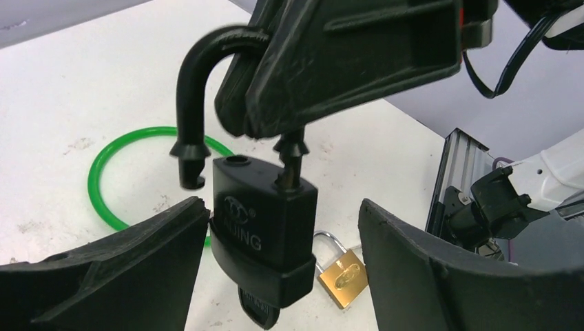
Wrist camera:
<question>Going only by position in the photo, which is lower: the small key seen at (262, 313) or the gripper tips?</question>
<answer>The small key seen at (262, 313)</answer>
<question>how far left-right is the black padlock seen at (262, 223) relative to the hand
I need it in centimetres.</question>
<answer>left 0.4</answer>
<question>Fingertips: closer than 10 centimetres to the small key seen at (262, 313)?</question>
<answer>Yes</answer>
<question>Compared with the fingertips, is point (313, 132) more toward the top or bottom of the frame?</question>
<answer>Top</answer>
